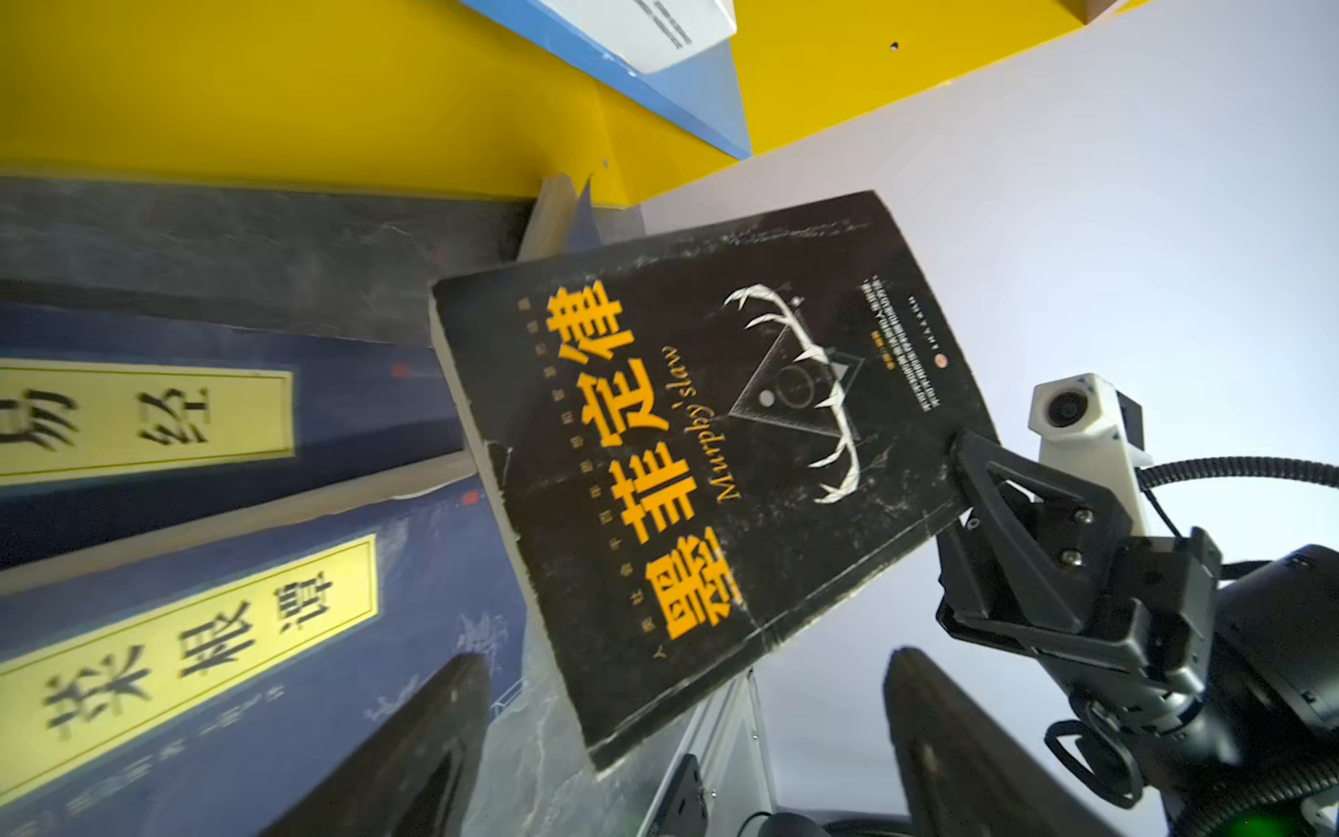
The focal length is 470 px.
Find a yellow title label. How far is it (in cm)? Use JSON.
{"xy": [146, 687], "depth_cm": 12.2}
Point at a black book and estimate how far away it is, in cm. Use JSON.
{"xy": [718, 396], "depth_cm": 17.2}
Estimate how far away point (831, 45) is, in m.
0.39
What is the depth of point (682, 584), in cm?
14.8
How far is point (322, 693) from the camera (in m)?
0.16
